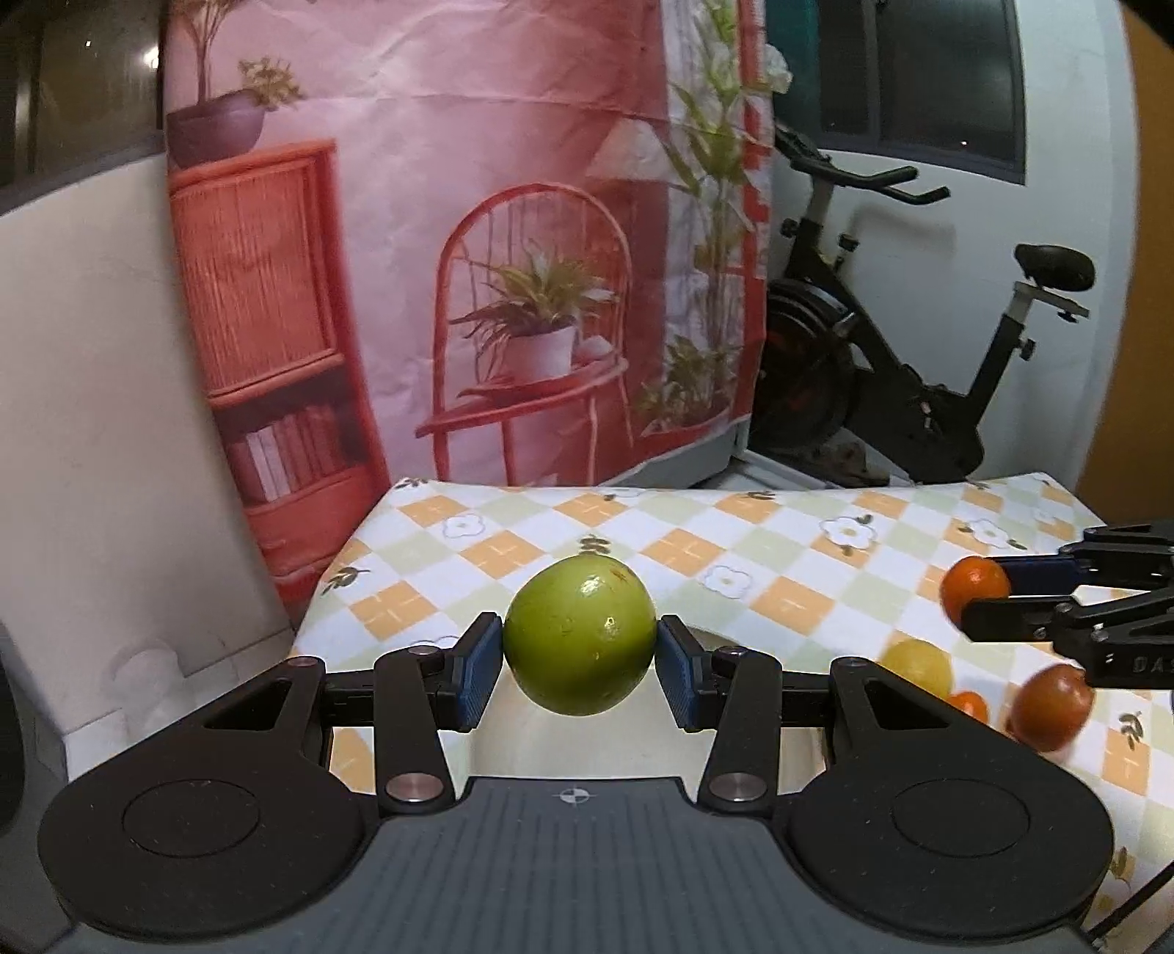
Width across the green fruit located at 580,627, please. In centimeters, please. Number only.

4

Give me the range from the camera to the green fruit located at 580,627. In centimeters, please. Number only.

14

